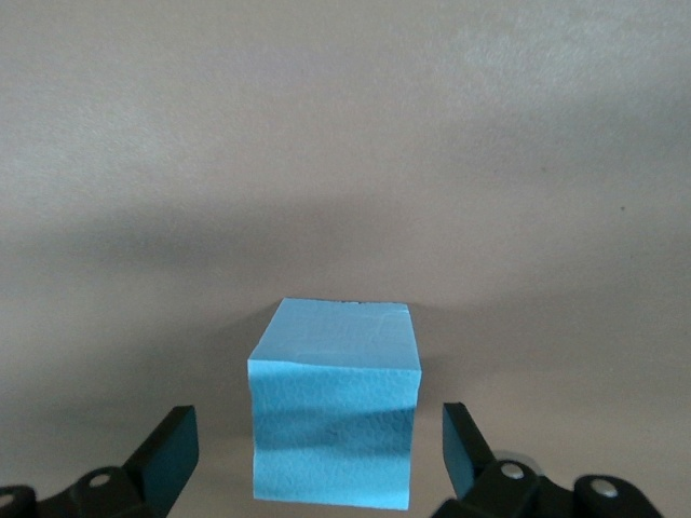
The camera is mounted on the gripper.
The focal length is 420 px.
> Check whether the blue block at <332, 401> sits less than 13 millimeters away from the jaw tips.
no
